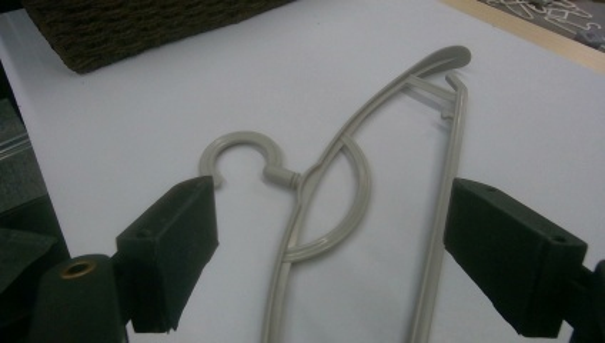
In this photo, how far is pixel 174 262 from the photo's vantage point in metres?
0.072

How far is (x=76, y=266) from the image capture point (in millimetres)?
63

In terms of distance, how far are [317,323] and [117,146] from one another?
215 mm

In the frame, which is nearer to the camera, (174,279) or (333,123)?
(174,279)

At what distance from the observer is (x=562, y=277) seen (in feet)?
0.218

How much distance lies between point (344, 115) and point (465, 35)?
0.710 ft

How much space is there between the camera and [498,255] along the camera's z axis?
7.8cm

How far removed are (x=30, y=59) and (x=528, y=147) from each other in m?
0.505

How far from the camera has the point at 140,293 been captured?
0.067m

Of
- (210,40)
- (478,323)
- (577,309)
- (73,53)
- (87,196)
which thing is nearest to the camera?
(577,309)

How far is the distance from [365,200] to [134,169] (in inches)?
7.25

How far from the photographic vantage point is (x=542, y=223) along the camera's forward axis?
0.233ft

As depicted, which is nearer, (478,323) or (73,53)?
(478,323)

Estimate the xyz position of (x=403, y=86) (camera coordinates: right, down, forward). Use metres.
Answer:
(0.100, -0.084, 0.307)

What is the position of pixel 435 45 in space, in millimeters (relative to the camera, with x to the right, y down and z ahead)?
(157, -148, 363)

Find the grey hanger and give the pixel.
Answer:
[328, 177]

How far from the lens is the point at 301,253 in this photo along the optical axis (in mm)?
204

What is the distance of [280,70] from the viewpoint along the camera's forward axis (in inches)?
12.97
